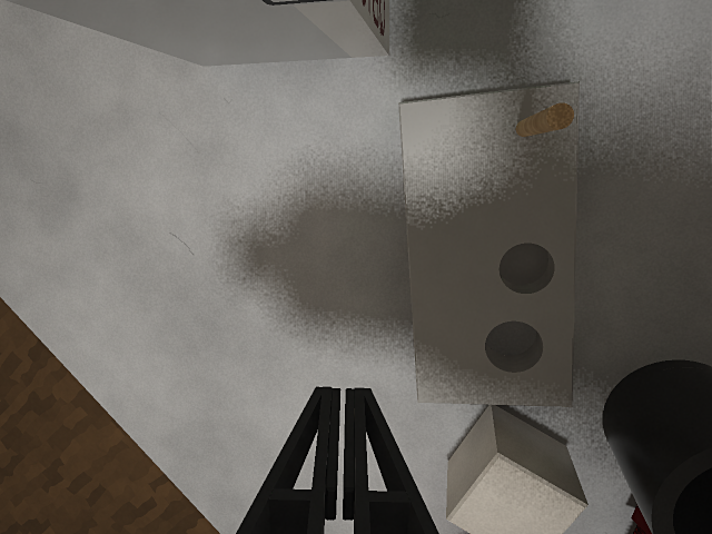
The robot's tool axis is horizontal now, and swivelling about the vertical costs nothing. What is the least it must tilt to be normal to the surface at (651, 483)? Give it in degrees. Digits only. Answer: 0
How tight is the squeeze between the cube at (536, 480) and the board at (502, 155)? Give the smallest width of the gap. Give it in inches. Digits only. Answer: 0.2
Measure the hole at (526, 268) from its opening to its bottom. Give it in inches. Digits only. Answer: 0.4
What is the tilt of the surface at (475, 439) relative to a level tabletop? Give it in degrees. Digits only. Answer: 90
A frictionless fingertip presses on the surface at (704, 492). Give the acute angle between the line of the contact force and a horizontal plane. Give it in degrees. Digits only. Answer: 1
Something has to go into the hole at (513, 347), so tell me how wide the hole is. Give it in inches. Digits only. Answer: 0.7
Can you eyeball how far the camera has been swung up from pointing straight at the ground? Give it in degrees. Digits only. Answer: 19
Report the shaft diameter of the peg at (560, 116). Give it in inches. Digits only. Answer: 0.2
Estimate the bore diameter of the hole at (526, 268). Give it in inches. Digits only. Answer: 0.6
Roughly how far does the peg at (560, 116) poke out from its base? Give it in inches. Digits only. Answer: 1.9
